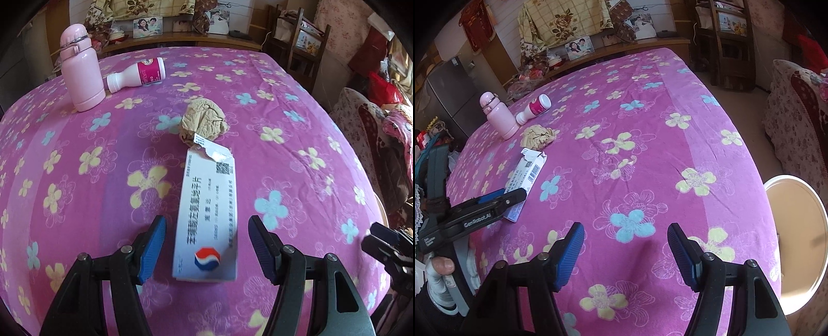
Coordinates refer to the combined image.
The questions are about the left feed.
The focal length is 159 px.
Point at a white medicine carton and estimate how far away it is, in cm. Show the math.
Location: (206, 219)
Opposite edges: (178, 206), (237, 211)
Apparent size = sqrt((237 - 178)^2 + (211 - 206)^2) = 59 px
Real size: about 4.5 cm
Distance = focal length * real size / apparent size = 159 * 4.5 / 59 = 12.1 cm
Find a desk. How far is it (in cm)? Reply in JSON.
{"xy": [296, 160], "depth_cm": 18.3}
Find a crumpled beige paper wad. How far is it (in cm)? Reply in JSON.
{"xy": [204, 120], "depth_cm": 14.8}
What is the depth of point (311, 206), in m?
0.15
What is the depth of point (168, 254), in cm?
11.5
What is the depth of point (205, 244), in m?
0.10
